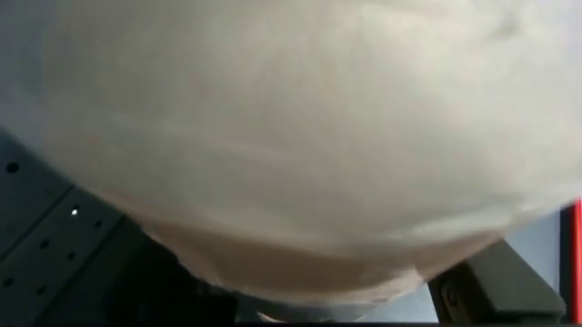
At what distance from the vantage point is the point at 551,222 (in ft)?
0.61

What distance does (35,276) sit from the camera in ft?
0.62

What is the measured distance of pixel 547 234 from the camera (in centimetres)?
18.2

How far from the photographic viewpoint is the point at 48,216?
18.8 centimetres

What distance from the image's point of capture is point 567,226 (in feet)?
0.60

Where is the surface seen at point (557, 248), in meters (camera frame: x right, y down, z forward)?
(0.159, 0.047, 0.177)

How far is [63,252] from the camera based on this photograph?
0.654ft

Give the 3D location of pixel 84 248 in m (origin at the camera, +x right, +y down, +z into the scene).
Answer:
(-0.144, 0.056, 0.210)

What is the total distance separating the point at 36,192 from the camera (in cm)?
17.9

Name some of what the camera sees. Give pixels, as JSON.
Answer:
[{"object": "pack", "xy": [291, 136]}]

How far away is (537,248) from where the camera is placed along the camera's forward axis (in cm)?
17.9
